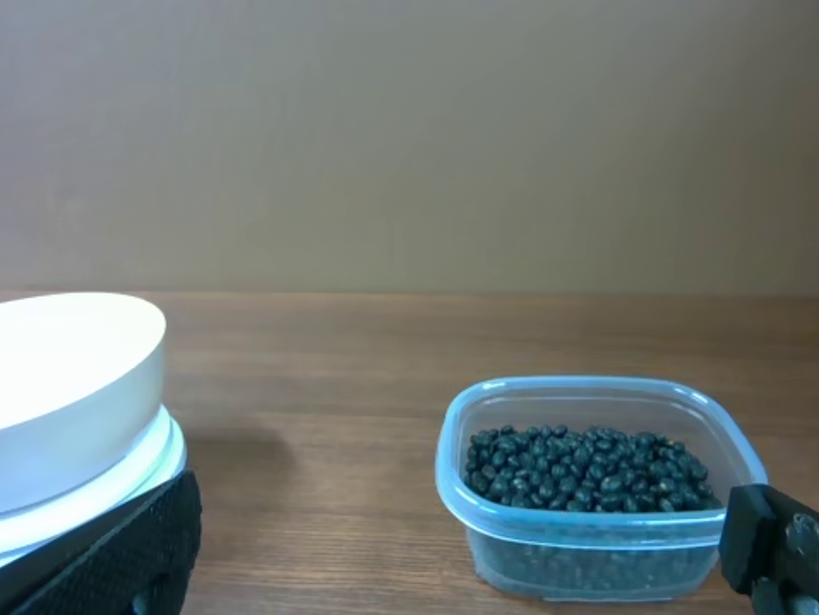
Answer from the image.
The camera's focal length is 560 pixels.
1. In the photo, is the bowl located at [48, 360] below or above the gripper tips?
The bowl located at [48, 360] appears above the gripper tips in the photo.
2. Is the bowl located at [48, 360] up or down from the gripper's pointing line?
The gripper should go down.
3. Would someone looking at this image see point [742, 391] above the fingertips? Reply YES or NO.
YES.
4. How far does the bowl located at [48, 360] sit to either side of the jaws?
My estimate is 29.5cm to the left.
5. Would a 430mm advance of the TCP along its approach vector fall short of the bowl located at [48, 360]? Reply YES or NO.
NO
